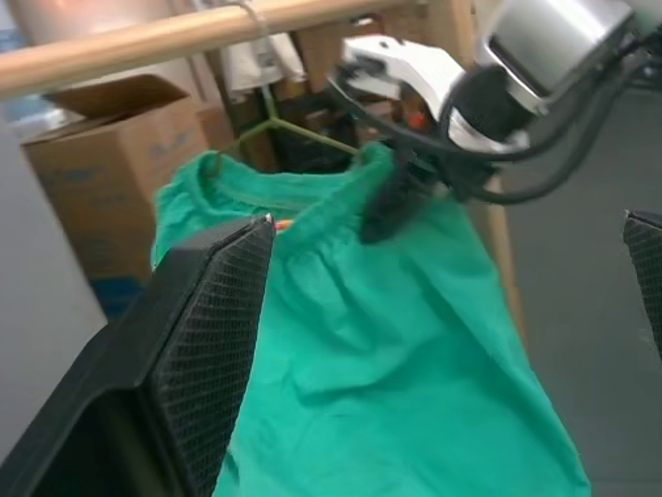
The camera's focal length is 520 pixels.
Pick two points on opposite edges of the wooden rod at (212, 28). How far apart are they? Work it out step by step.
Physical size ~ 2.4 cm
Endpoints: (209, 11), (216, 46)
Apparent size = sqrt((216 - 209)**2 + (46 - 11)**2) = 36 px
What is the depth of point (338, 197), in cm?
34.4
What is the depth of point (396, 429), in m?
0.323
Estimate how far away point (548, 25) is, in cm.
24.2
